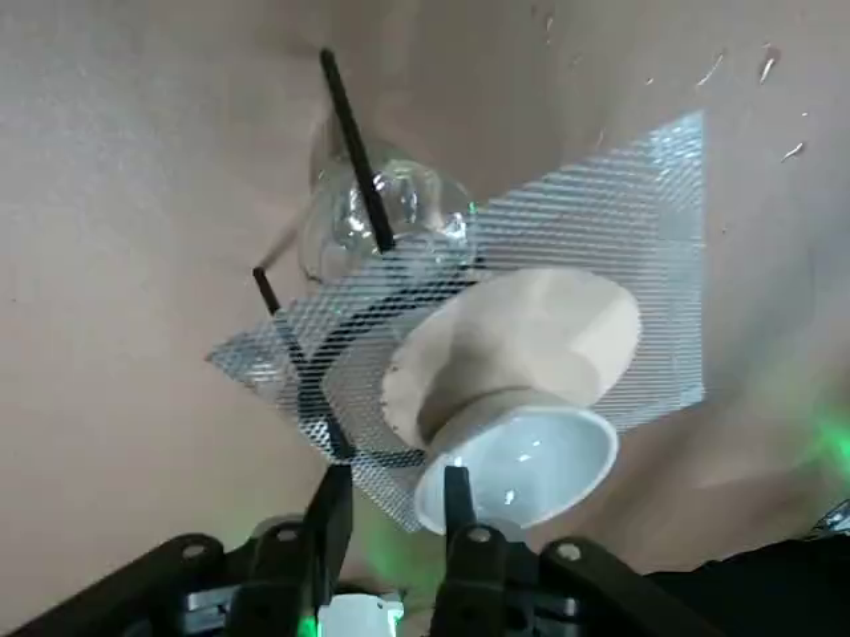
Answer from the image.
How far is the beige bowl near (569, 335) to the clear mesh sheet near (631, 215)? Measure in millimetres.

The real-world distance between the beige bowl near (569, 335) and the clear mesh sheet near (631, 215) is approximately 37mm.

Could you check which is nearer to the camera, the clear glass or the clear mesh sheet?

Between the clear mesh sheet and the clear glass, the nearer to the camera turns out to be the clear mesh sheet.

